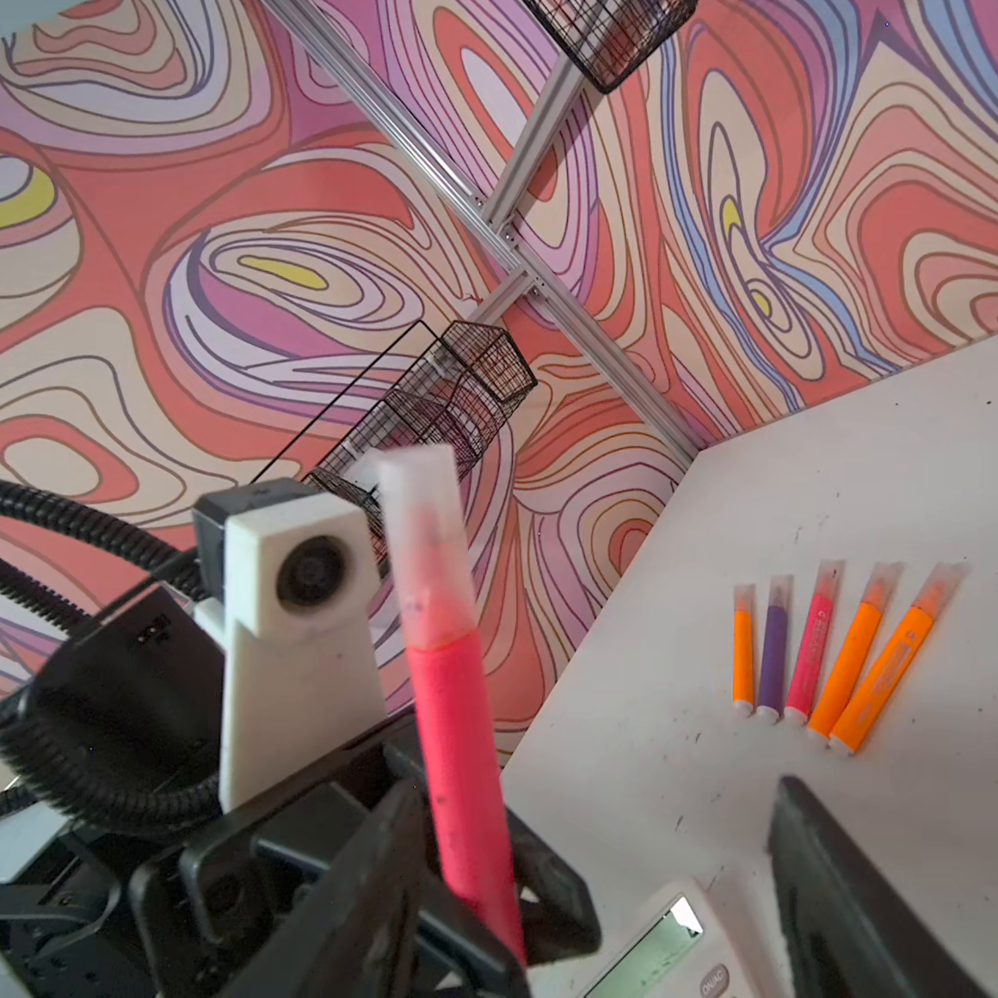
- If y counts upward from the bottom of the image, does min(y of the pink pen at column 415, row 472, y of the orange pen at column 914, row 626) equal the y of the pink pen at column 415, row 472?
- no
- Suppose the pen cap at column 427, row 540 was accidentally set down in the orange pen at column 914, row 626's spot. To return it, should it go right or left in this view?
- left
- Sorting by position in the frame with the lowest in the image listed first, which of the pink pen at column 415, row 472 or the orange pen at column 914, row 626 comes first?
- the orange pen
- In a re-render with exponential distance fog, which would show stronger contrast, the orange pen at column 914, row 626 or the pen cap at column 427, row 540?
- the pen cap
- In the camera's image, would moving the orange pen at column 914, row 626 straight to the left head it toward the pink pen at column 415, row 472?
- yes
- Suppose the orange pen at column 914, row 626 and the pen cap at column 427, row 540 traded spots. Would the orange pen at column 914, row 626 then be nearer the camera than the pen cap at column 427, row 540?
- yes
